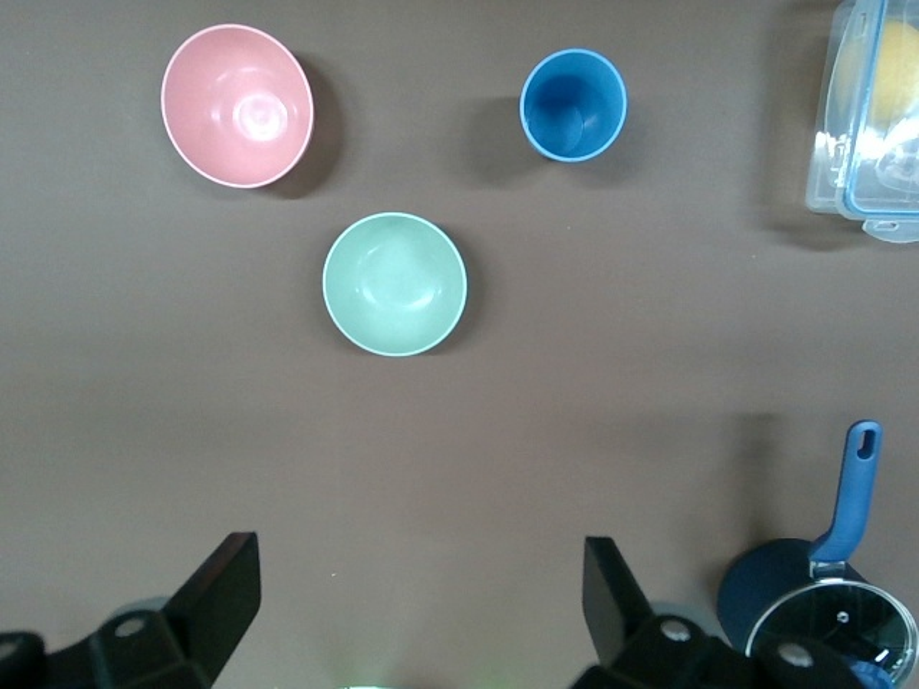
The lateral shift required before the jaws line up with the green bowl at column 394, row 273 is 5.5 cm left.
The approach-axis offset between the TCP and the green bowl is 41.6 cm.
To bring the jaws onto the green bowl vertically in the wrist view, the gripper should travel 8.7 cm up.
